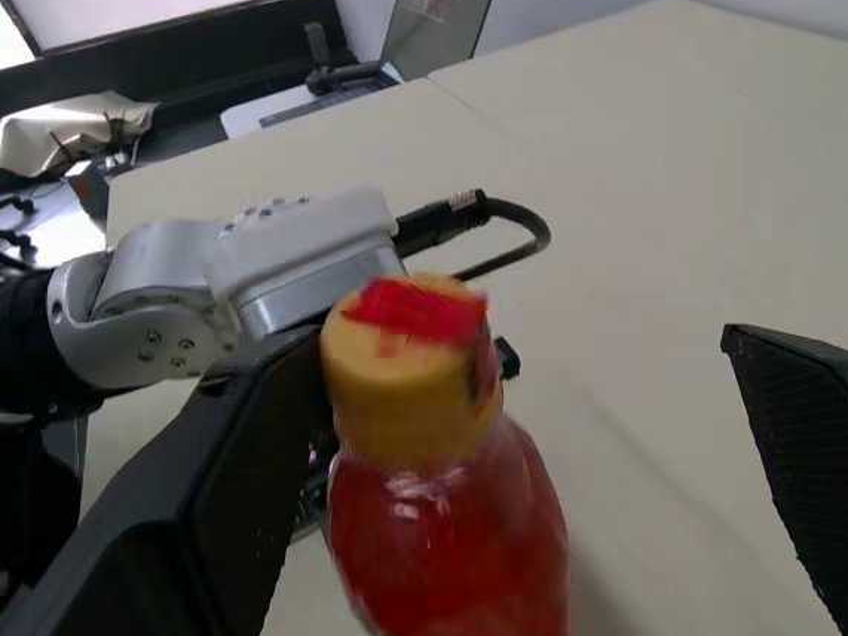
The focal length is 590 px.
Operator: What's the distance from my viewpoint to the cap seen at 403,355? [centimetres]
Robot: 9.0
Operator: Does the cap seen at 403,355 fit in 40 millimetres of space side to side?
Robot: Yep.
